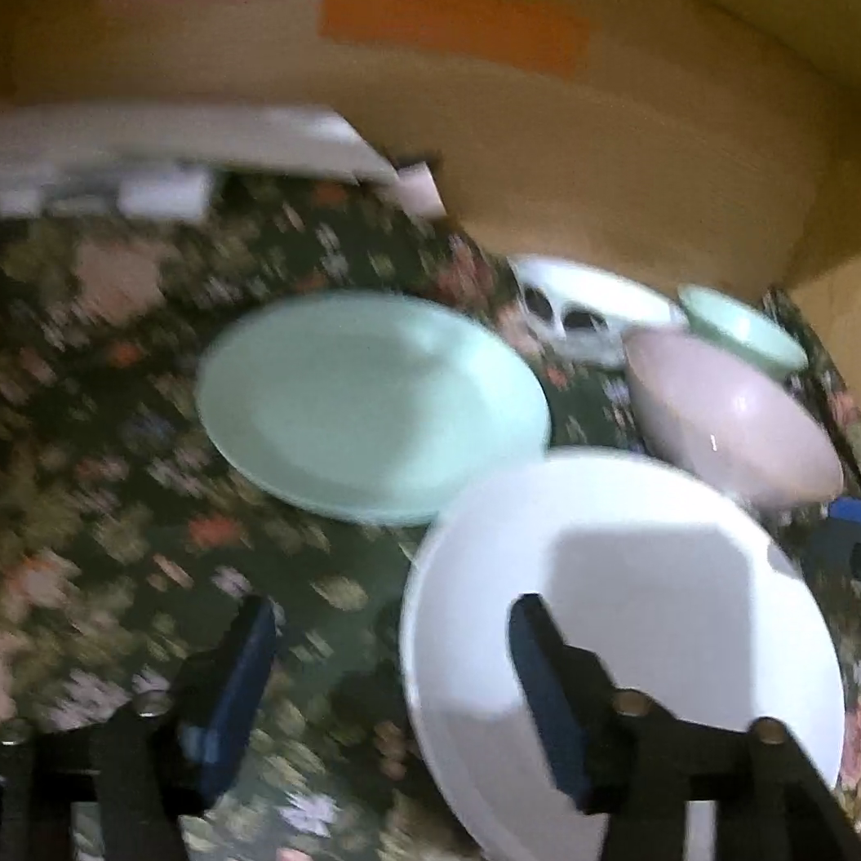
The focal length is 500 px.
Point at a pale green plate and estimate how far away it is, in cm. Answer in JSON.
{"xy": [363, 406], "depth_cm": 26.7}
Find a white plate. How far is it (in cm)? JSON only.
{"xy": [654, 572], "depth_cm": 19.9}
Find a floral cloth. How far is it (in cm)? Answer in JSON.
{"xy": [51, 535], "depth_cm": 18.1}
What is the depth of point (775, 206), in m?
0.354
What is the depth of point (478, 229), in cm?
39.0
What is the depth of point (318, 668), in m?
0.163
